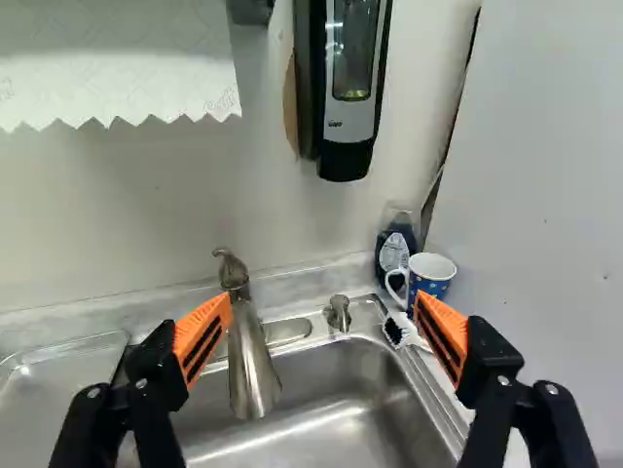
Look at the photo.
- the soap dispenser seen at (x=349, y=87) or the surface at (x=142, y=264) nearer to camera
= soap dispenser seen at (x=349, y=87)
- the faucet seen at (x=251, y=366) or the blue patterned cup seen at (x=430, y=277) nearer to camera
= faucet
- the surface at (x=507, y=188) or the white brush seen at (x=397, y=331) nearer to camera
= surface at (x=507, y=188)
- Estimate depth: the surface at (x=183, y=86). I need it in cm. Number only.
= 18.3
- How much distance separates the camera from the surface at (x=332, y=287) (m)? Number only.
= 0.575
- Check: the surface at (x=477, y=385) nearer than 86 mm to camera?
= no
